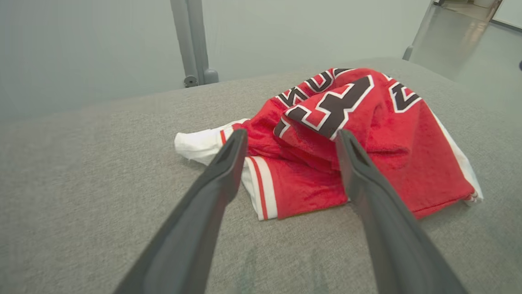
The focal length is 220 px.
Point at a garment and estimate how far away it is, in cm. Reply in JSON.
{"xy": [352, 99], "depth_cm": 16.6}
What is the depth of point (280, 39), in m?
0.708
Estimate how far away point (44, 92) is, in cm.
47.7
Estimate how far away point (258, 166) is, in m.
0.195
